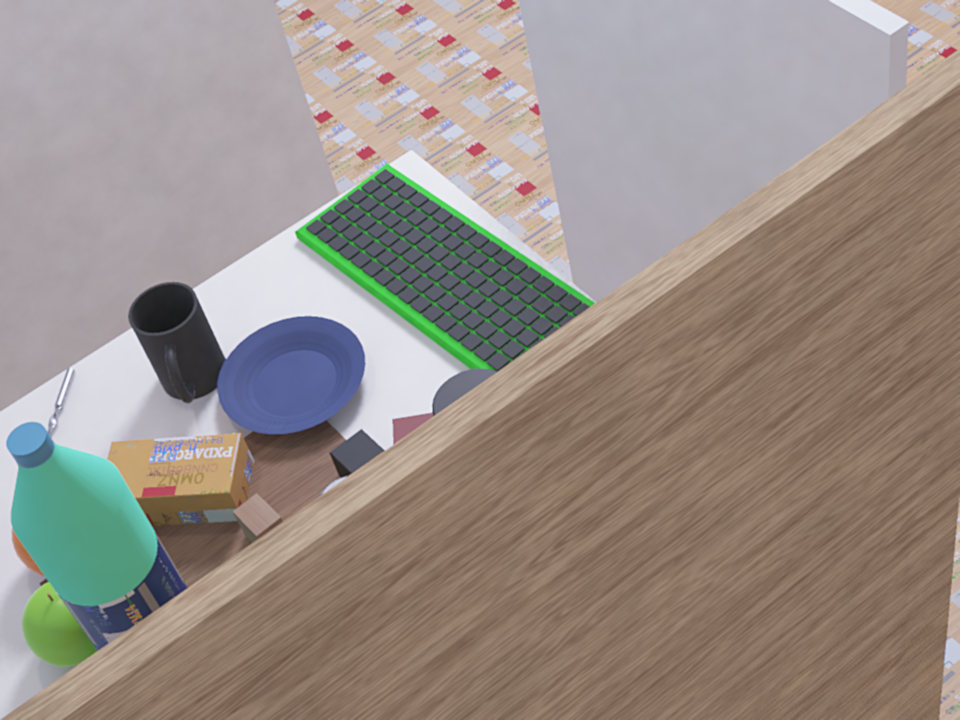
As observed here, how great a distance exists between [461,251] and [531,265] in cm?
7.5

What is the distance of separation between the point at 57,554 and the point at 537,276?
578mm

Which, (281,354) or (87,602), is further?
(281,354)

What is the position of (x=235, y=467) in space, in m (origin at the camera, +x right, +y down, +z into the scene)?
(-0.220, 0.097, 1.432)

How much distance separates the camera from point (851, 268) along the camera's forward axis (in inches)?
35.74

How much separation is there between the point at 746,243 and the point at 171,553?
77.4cm

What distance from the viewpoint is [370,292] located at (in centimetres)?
159.8

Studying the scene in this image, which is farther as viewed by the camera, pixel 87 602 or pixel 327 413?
pixel 327 413

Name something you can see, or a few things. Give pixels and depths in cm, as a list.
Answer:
- box [186,476]: 143.2 cm
- plate [291,374]: 154.5 cm

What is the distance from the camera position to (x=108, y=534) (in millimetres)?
1176

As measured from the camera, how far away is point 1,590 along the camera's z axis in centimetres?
144.4

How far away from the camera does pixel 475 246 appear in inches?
62.89

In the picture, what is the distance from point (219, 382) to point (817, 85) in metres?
0.623

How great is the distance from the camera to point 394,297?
157.5cm

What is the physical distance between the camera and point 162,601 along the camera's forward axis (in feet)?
4.134

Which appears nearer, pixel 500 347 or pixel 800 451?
pixel 800 451

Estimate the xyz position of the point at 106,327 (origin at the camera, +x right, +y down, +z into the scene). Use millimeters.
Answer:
(-467, -41, 1989)

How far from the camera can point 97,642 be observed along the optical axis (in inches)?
50.20
